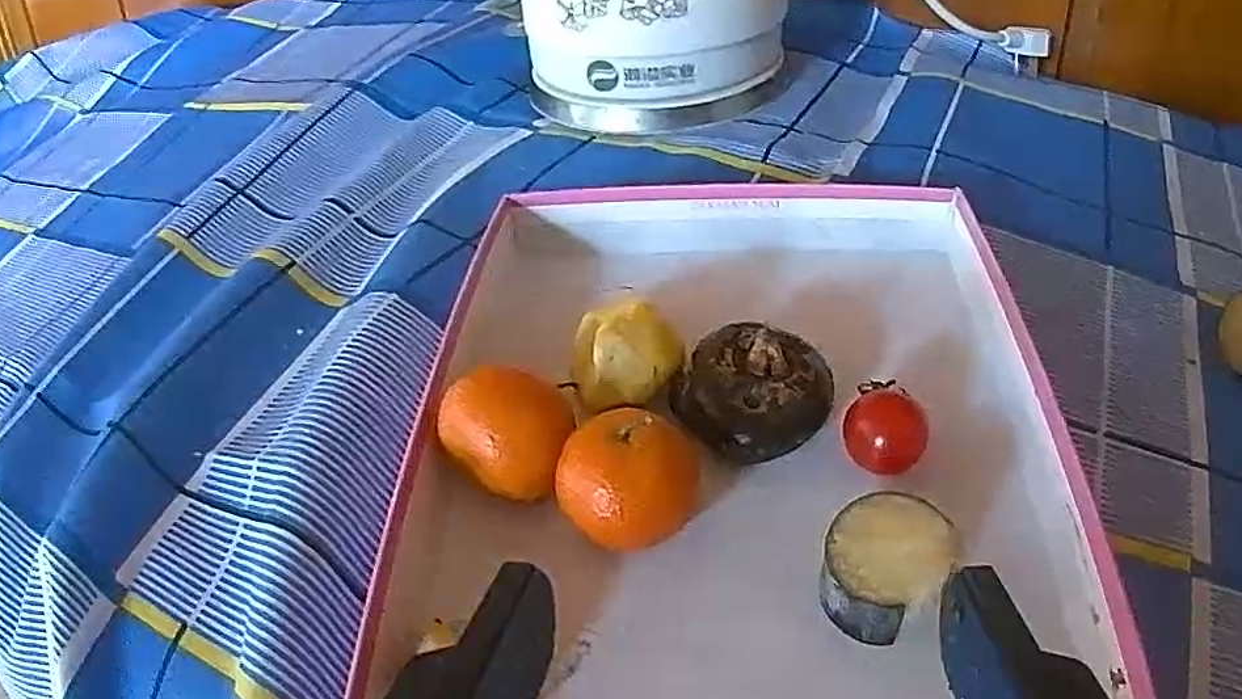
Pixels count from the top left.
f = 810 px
Q1. Suppose each object is pasted where the other one was. Is the yellow fruit at (x=630, y=354) now to the left or right of the small red tomato at (x=884, y=425)?
A1. right

Q2. Looking from the camera, should the label 'the yellow fruit at (x=630, y=354) is on the right of the small red tomato at (x=884, y=425)' be rejected?
A2. yes

